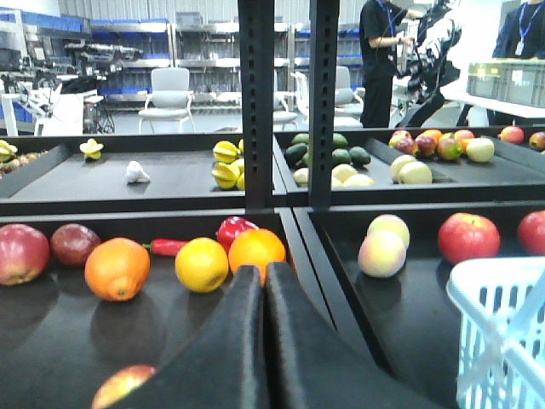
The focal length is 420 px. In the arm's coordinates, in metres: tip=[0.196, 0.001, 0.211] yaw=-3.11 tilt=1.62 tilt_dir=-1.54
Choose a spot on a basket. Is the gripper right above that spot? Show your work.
Basket: pixel (498, 293)
Where the gripper would land: below the image
Gap right in the image ≈ 0.256 m
Gap up in the image ≈ 0.279 m
Image right, in the arm's axes = (cos(yaw), sin(yaw)) = (cos(-3.11), sin(-3.11)) = (-1.000, -0.032)
Image up, in the arm's axes = (-sin(yaw), cos(yaw)) = (0.032, -1.000)
Move = gap right · image right + gap up · image up = 0.256 · (-1.000, -0.032) + 0.279 · (0.032, -1.000) = (-0.247, -0.287) m
New position = tip + move = (0.196, 0.001) + (-0.247, -0.287) = (-0.051, -0.286) m
Distance to move = √((-0.247)² + (-0.287)²) = 0.379 m
Lined up (within 0.02 m)? 0.379 ≥ 0.02, so no
